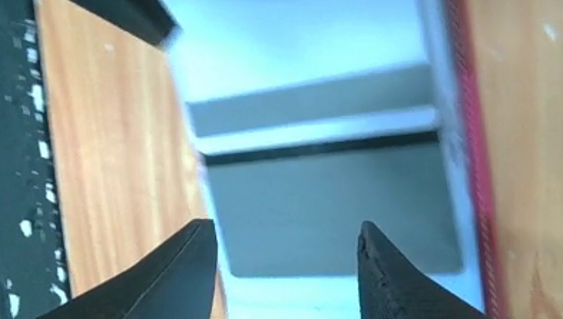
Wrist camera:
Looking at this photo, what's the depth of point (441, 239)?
Around 0.184 m.
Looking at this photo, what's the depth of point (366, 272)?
Around 0.114 m.
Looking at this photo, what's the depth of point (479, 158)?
Around 0.182 m.
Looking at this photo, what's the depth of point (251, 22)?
Around 0.194 m.
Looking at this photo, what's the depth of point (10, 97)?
Around 0.279 m.
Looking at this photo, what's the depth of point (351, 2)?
Around 0.177 m.
